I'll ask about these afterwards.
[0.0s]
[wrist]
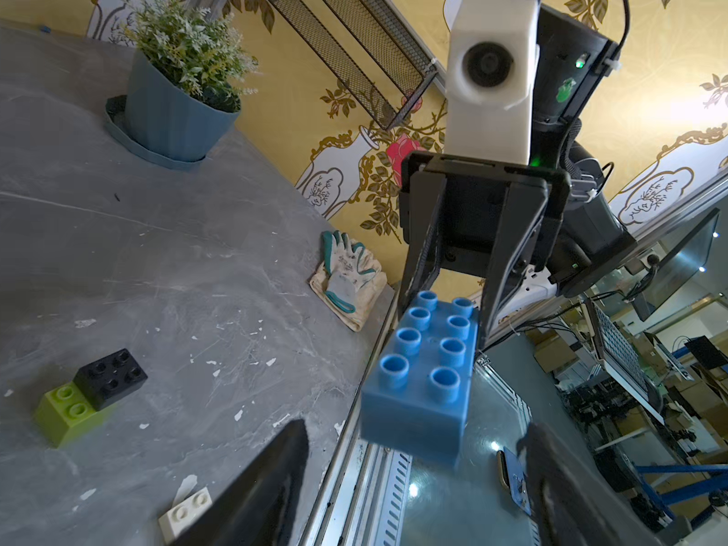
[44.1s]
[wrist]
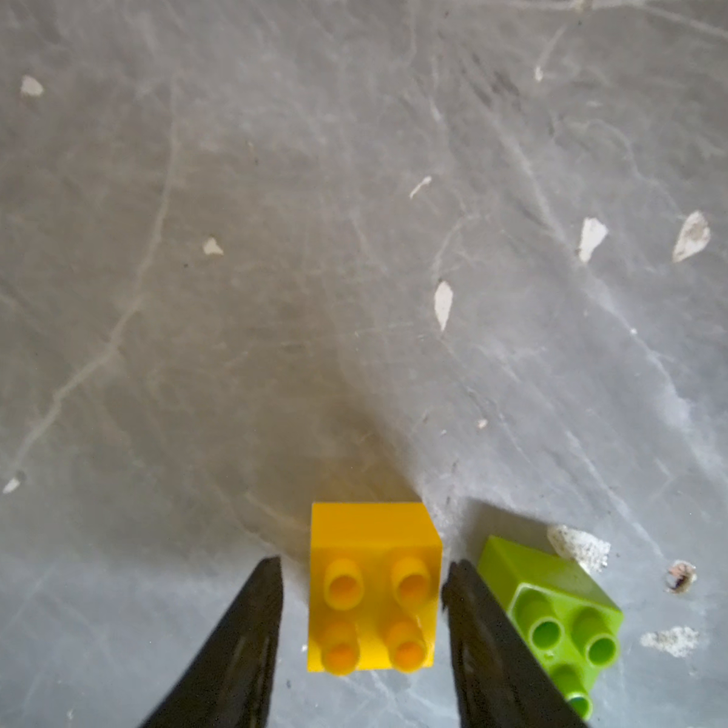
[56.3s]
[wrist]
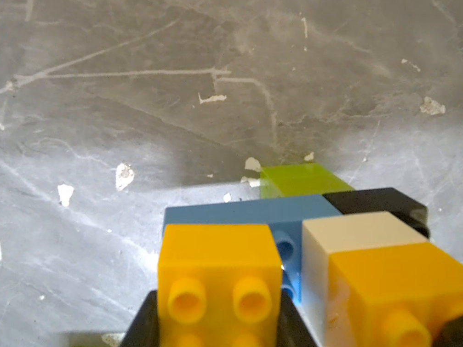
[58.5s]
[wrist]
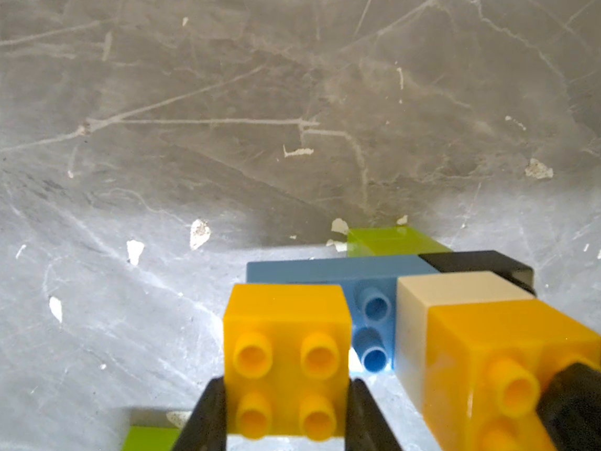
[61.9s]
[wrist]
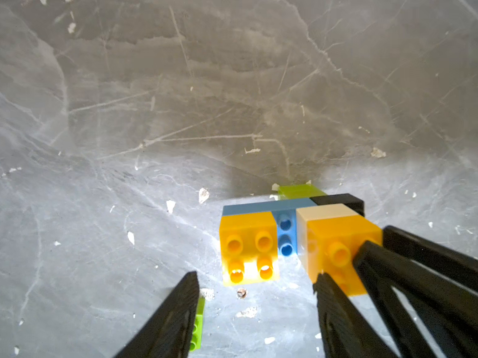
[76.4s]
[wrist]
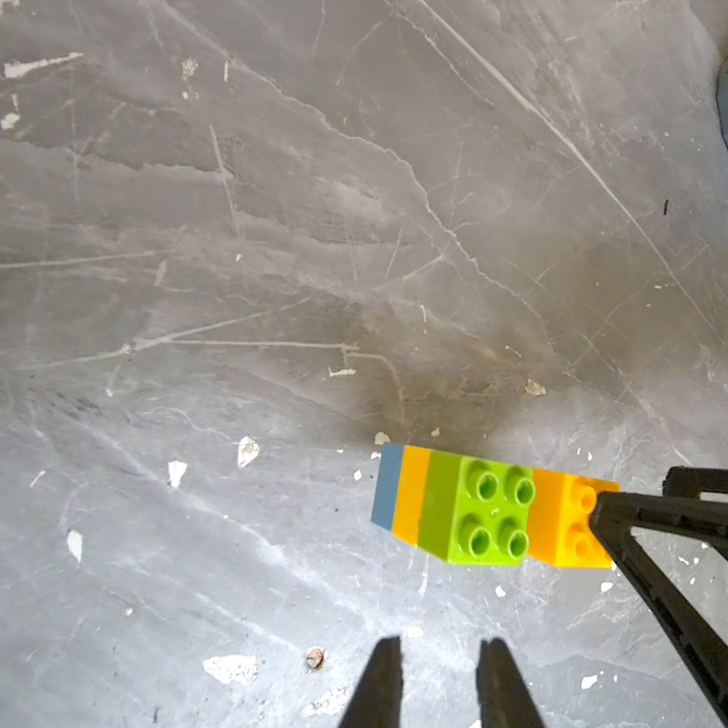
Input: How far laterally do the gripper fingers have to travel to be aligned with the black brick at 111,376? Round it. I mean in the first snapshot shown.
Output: left by 0.24 m
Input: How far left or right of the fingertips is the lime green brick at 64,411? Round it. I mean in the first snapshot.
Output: left by 0.26 m
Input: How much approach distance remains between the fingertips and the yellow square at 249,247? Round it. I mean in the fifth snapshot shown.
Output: 0.02 m
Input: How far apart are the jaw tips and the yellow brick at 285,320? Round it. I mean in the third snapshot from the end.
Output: 0.03 m
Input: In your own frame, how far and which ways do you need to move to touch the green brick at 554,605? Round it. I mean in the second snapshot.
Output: right by 0.05 m, then down by 0.01 m, then forward by 0.00 m
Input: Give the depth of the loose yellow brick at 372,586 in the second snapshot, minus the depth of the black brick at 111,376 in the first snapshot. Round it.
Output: -0.15 m
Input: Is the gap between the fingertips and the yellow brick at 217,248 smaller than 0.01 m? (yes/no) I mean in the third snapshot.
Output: no
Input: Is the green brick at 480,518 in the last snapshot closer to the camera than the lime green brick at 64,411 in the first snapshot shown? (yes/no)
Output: yes
